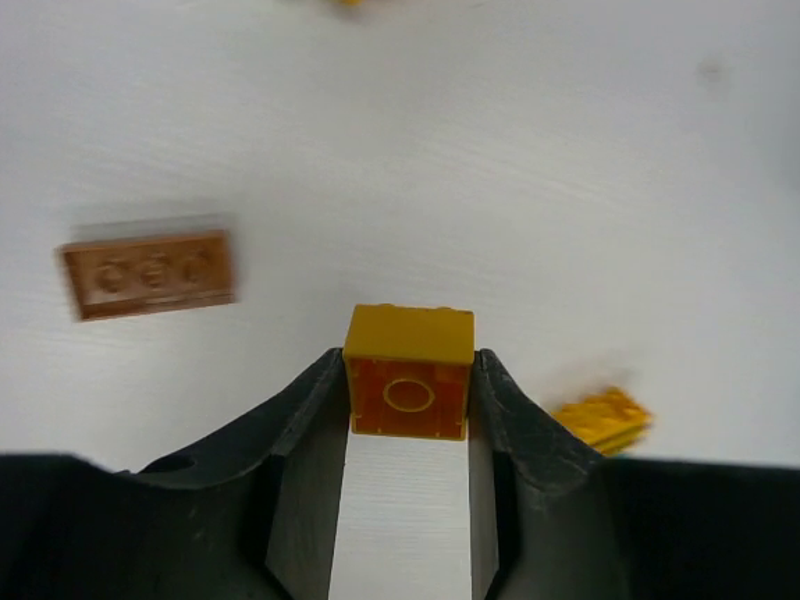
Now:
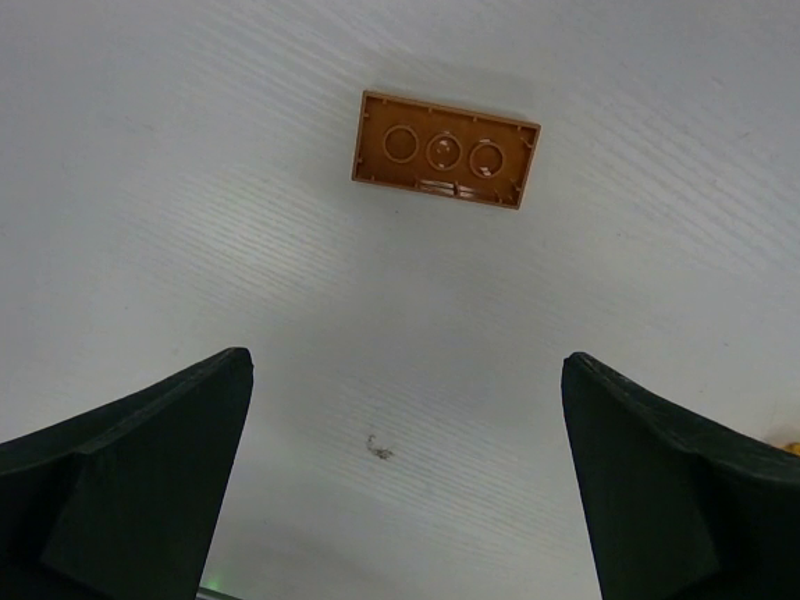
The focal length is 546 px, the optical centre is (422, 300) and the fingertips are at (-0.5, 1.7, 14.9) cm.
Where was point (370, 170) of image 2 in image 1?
[96, 307]
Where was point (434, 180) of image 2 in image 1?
[156, 298]
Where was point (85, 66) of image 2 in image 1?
out of view
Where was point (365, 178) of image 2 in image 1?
[94, 316]
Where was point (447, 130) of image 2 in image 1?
[148, 257]
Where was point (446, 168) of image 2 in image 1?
[160, 287]
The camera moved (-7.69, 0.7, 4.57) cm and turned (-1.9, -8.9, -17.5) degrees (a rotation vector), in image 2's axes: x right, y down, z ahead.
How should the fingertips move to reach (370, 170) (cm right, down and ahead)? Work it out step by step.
Match in image 1: (96, 307)
Lens distortion: small
With the camera's turn undone = (96, 307) rotated by (1.9, 8.9, 17.5) degrees = (215, 210)
Disparity in x = 215 - 370 = -155 px
Pixels from centre = 215 - 422 = -207 px
Depth = (focal length * move right - pixels from centre * move ahead) / disparity = (546 * (-7.69) - (-207) * 4.57) / (-155) = (-4198.74 - (-945.99)) / (-155) = -3252.75 / (-155) = 21.0 cm
Right of the camera = (x - centre x) * depth / focal length = (370 - 422) * 21.0 / 546 = -2.0 cm
Down from the camera = (y - centre y) * depth / focal length = (170 - 300) * 21.0 / 546 = -5.0 cm
Offset = (right, down, depth) - fingertips = (-2.0, -5.0, 21.0) - (-0.5, 1.7, 14.9) = (-1.5, -6.7, 6.1) cm
Is that point where the fingertips would close? no
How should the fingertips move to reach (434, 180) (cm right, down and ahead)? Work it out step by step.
Match in image 1: (156, 298)
Lens distortion: small
With the camera's turn undone = (156, 298) rotated by (1.9, 8.9, 17.5) degrees = (267, 218)
Disparity in x = 267 - 434 = -167 px
Pixels from centre = 267 - 422 = -155 px
Depth = (focal length * move right - pixels from centre * move ahead) / disparity = (546 * (-7.69) - (-155) * 4.57) / (-167) = (-4198.74 - (-708.35)) / (-167) = -3490.39 / (-167) = 20.9 cm
Right of the camera = (x - centre x) * depth / focal length = (434 - 422) * 20.9 / 546 = 0.5 cm
Down from the camera = (y - centre y) * depth / focal length = (180 - 300) * 20.9 / 546 = -4.6 cm
Offset = (right, down, depth) - fingertips = (0.5, -4.6, 20.9) - (-0.5, 1.7, 14.9) = (1.0, -6.3, 6.0) cm
Is that point where the fingertips would close? no
